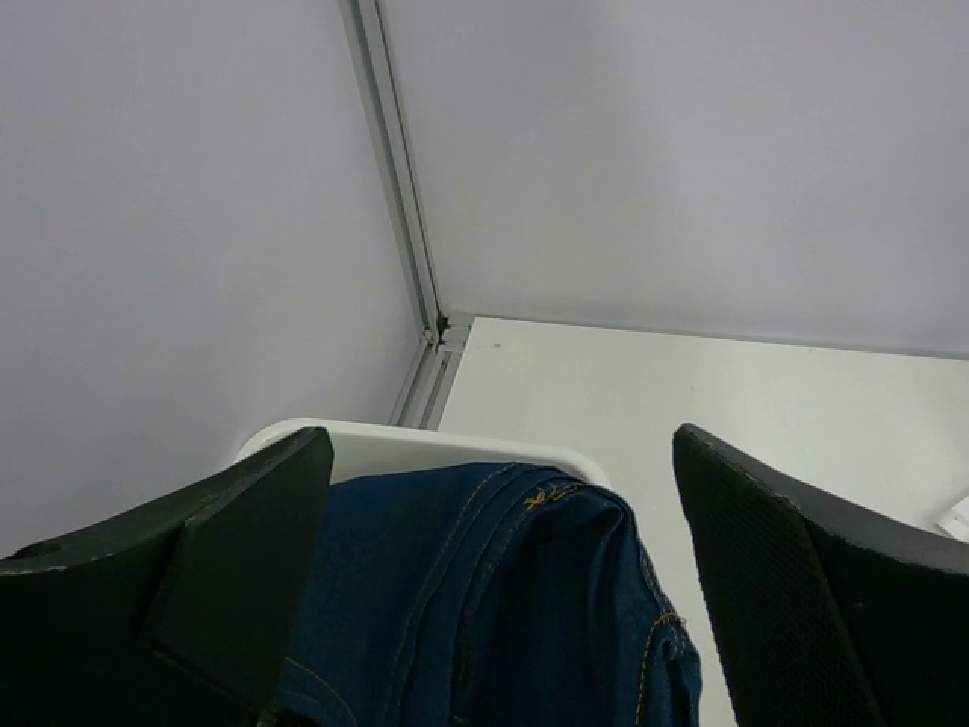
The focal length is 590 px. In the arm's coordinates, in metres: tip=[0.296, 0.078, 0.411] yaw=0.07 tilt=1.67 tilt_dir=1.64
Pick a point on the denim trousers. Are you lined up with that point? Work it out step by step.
Denim trousers: pixel (479, 594)
Going straight down, the gripper lands at: (532, 701)
Gap right in the image ≈ -0.024 m
Gap up in the image ≈ 0.038 m
Image right, in the arm's axes = (cos(yaw), sin(yaw)) = (cos(0.07), sin(0.07)) = (0.998, 0.070)
Image up, in the arm's axes = (-sin(yaw), cos(yaw)) = (-0.070, 0.998)
Move = gap right × image right + gap up × image up = -0.024 × (0.998, 0.070) + 0.038 × (-0.070, 0.998) = (-0.027, 0.036) m
New position = tip + move = (0.296, 0.078) + (-0.027, 0.036) = (0.269, 0.114) m
Distance to move = √((-0.027)² + 0.036²) = 0.045 m
Lined up (within 0.02 m)? 0.045 ≥ 0.02, so no
